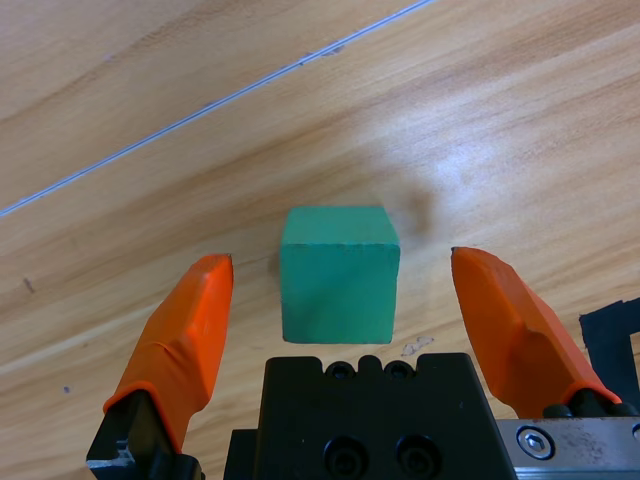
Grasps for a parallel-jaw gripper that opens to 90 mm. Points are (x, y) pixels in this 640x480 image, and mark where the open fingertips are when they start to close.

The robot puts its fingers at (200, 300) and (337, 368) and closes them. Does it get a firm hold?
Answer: No

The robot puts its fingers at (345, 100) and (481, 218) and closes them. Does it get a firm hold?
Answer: No

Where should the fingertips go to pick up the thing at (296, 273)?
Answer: [[262, 258], [411, 260]]

